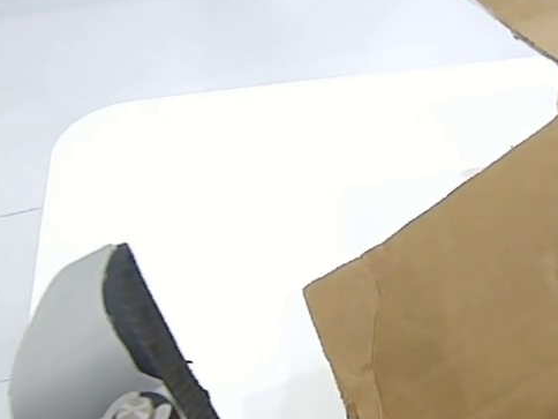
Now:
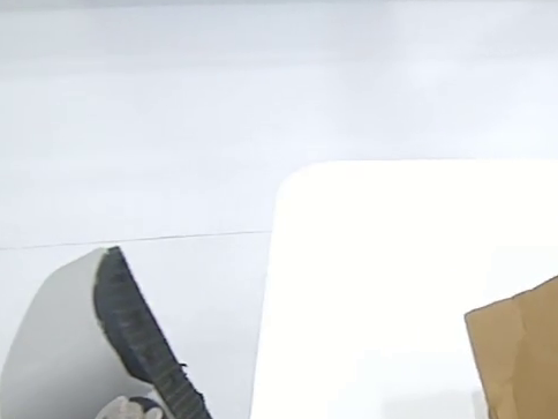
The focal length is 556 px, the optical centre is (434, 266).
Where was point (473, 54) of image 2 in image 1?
out of view
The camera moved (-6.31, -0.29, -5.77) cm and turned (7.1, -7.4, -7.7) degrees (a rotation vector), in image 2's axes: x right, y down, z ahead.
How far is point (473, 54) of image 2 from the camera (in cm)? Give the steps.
Same point in image 1: out of view, so can't triangulate
Depth ≈ 199.7 cm
